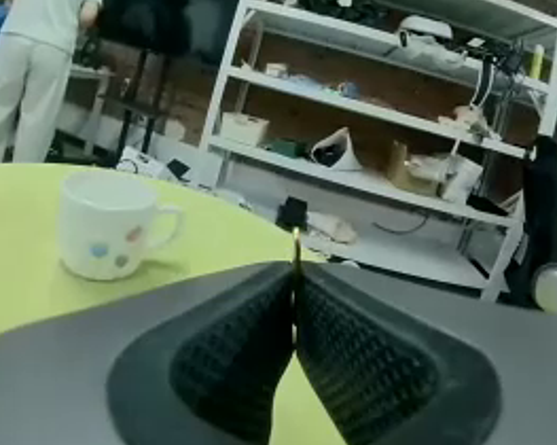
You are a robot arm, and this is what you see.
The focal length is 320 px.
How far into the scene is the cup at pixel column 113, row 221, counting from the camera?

Approx. 0.312 m.

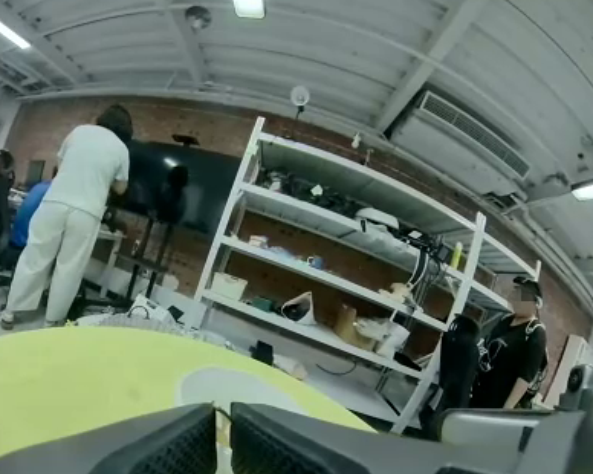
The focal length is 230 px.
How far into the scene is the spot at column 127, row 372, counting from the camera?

Approx. 0.230 m.

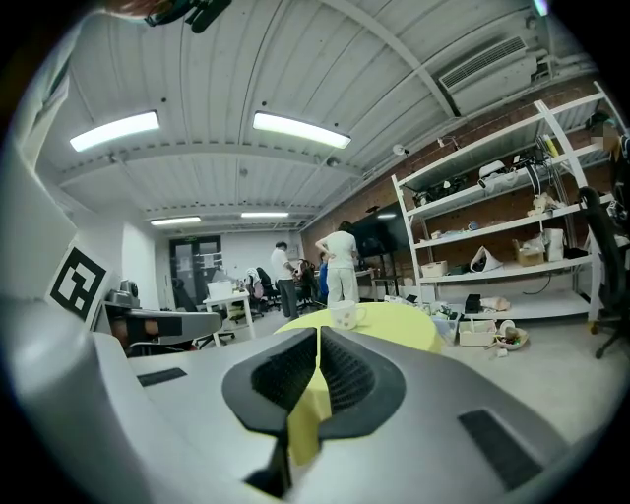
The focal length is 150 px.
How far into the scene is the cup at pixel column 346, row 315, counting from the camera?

Approx. 0.514 m.

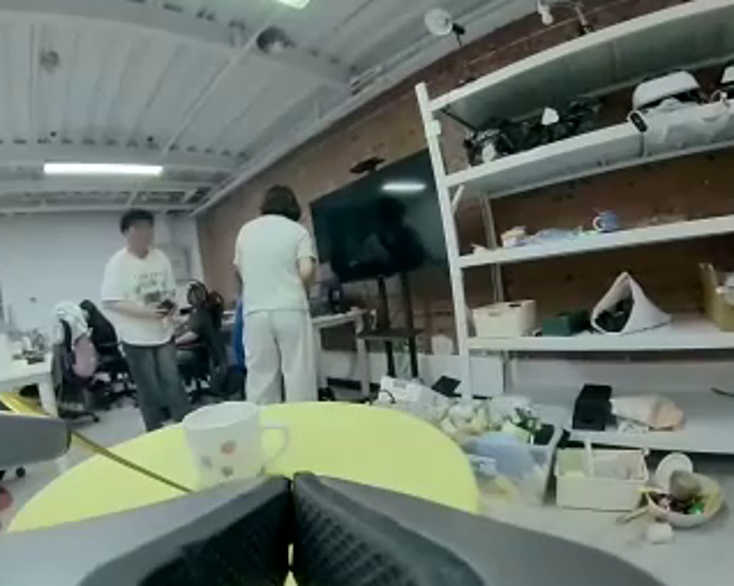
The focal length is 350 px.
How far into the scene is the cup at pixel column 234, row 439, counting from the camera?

Approx. 0.393 m.

